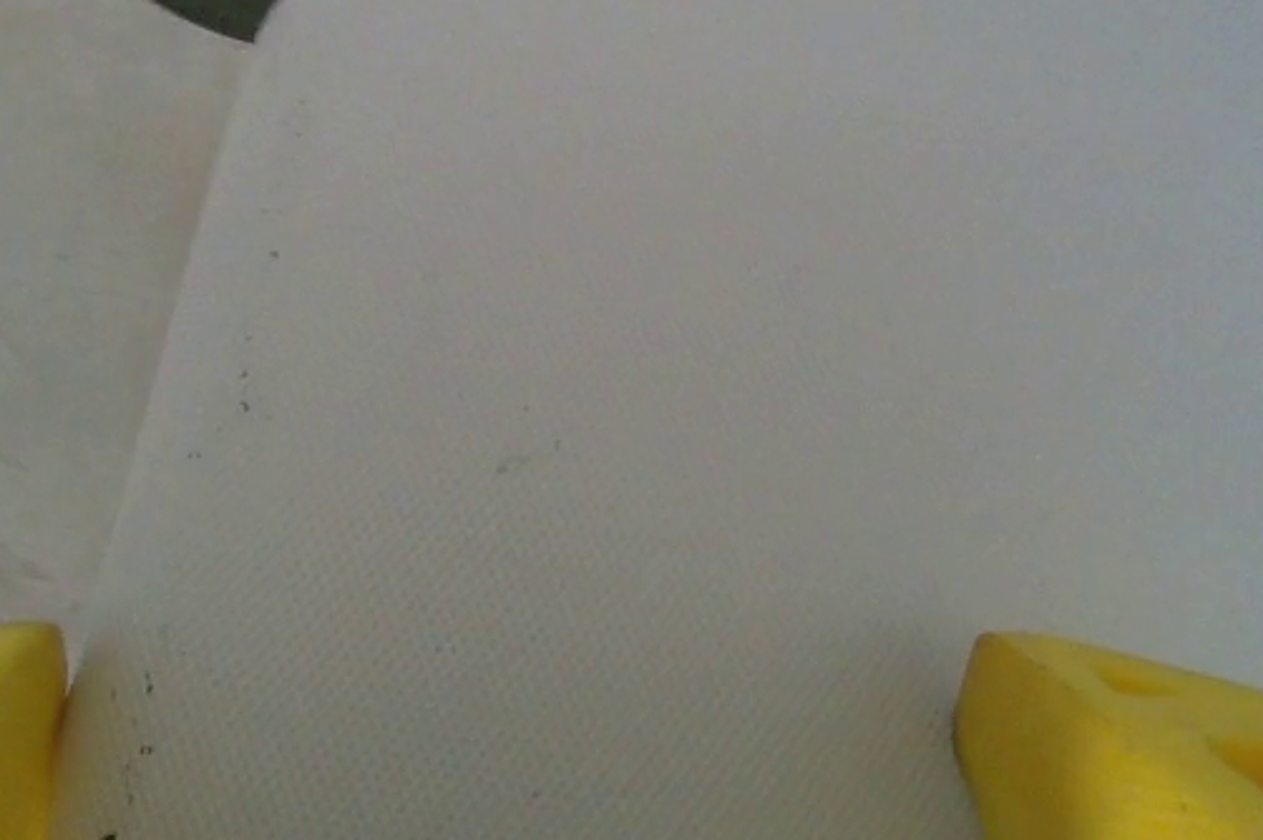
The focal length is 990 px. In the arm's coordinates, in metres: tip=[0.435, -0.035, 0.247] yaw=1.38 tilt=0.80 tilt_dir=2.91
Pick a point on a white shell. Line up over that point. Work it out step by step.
White shell: at (738, 340)
Where the gripper would land: (530, 688)
Gap right in the image ≈ 0.023 m
Gap up in the image ≈ 0.035 m
Image right, in the arm's axes = (cos(yaw), sin(yaw)) = (cos(1.38), sin(1.38)) = (0.190, 0.982)
Image up, in the arm's axes = (-sin(yaw), cos(yaw)) = (-0.982, 0.190)
Move = gap right × image right + gap up × image up = 0.023 × (0.190, 0.982) + 0.035 × (-0.982, 0.190) = (-0.030, 0.029) m
New position = tip + move = (0.435, -0.035) + (-0.030, 0.029) = (0.405, -0.006) m
Length of the move = √((-0.030)² + 0.029²) = 0.042 m
Lined up already (within 0.02 m)? 0.042 ≥ 0.02, so no
